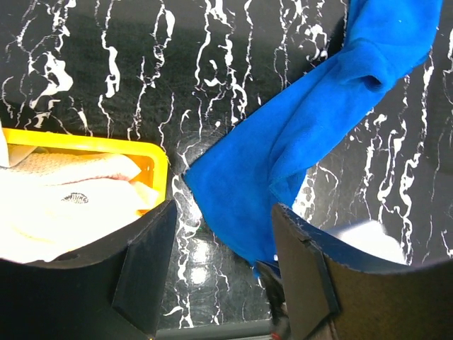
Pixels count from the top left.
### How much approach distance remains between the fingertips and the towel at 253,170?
13.8 centimeters

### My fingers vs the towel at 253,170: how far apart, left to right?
Right: 3.3 centimeters

